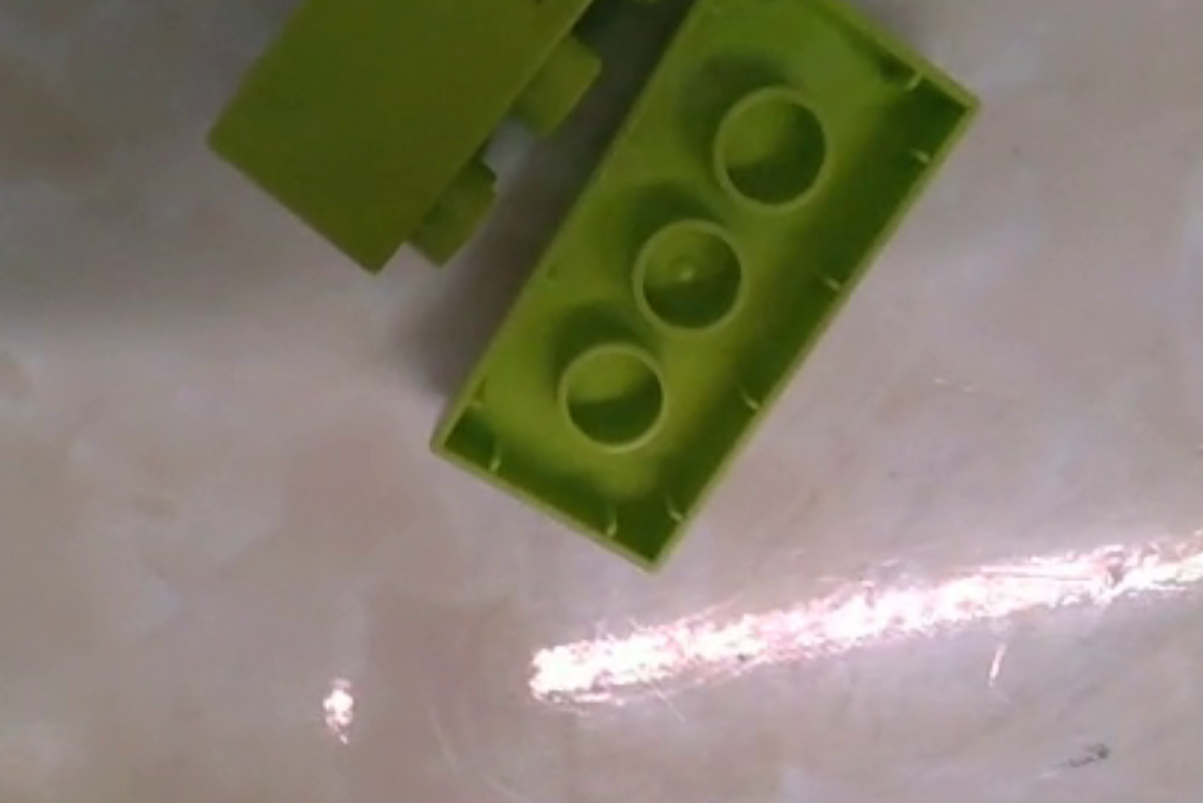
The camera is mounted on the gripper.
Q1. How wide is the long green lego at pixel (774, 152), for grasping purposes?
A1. About 1.2 in.

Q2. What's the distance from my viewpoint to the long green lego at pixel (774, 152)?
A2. The depth is 5.0 in.

